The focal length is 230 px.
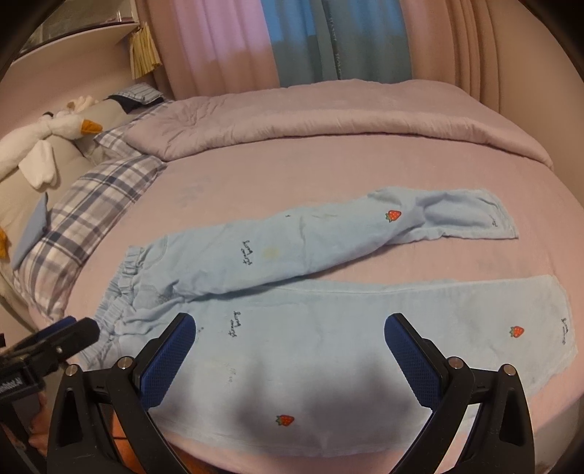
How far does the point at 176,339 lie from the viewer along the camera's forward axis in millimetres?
87

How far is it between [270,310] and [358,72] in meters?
1.367

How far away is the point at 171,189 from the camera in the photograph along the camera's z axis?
56.5cm

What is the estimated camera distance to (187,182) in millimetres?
566

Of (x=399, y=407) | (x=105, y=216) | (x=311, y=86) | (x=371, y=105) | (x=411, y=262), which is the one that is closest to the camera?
(x=399, y=407)

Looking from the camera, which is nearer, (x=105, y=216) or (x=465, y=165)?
(x=465, y=165)

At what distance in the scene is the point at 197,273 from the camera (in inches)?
10.12

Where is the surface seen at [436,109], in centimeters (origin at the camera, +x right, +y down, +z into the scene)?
(50.6, -49.1, 54.6)

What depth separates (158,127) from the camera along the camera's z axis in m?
0.733

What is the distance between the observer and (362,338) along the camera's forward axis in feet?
0.665

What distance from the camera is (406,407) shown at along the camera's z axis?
0.144 meters

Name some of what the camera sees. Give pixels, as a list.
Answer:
- plush goose (39, 165)

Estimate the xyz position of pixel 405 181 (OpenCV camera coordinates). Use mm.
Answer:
(219, -132, 376)

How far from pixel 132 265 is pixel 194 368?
0.217 meters

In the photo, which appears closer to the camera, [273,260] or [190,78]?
[273,260]

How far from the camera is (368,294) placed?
237 millimetres

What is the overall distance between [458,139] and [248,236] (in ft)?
2.171

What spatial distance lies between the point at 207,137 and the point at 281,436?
83.3 cm
